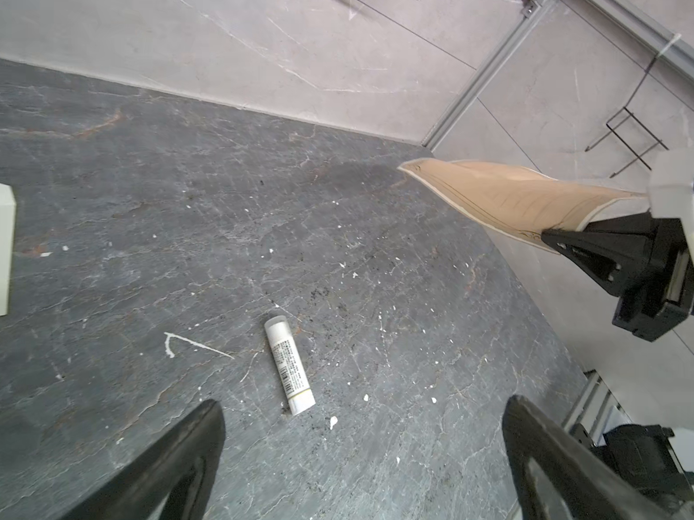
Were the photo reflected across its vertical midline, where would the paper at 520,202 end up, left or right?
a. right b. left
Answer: b
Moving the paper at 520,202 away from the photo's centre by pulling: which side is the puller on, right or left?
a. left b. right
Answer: b
